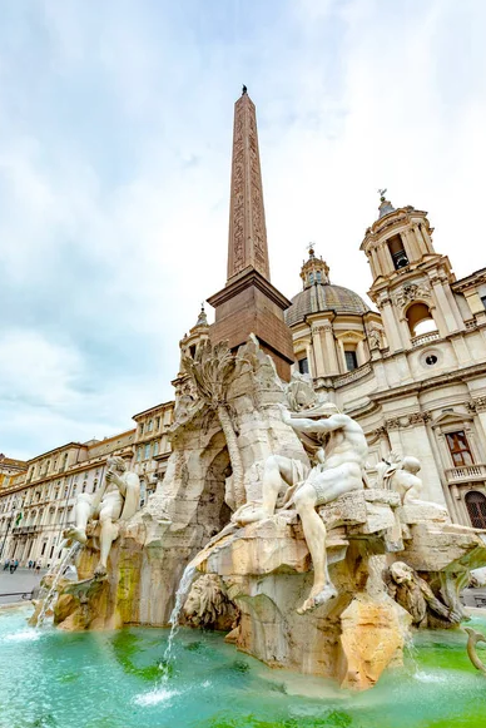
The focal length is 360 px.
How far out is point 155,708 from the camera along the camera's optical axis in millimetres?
3070

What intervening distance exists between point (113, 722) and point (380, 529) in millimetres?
2725

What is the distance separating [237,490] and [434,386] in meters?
19.5

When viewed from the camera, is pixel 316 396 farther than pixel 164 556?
Yes

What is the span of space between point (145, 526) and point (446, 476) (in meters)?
18.6

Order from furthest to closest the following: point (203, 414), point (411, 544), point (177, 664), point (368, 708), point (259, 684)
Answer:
1. point (203, 414)
2. point (411, 544)
3. point (177, 664)
4. point (259, 684)
5. point (368, 708)

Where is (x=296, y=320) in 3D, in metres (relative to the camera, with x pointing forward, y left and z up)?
(34.89, -5.21, 4.30)

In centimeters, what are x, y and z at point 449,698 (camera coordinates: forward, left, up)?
(314, -181, -293)

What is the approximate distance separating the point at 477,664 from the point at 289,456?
2.99 m

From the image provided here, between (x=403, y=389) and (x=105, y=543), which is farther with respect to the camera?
(x=403, y=389)

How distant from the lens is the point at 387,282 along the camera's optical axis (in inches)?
1044

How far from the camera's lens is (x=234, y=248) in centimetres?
978

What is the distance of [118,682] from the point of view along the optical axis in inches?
144

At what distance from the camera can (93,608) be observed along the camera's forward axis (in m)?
5.91

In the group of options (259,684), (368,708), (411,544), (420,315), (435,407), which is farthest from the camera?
(420,315)

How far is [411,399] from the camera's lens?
2177 cm

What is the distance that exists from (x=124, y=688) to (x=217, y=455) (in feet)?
12.8

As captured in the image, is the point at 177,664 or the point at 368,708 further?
the point at 177,664

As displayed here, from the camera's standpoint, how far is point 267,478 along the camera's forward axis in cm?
432

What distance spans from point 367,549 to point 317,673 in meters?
1.29

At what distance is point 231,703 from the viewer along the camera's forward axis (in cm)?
311

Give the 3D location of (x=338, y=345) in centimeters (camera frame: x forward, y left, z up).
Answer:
(3206, -860, 171)

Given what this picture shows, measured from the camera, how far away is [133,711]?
3.04m
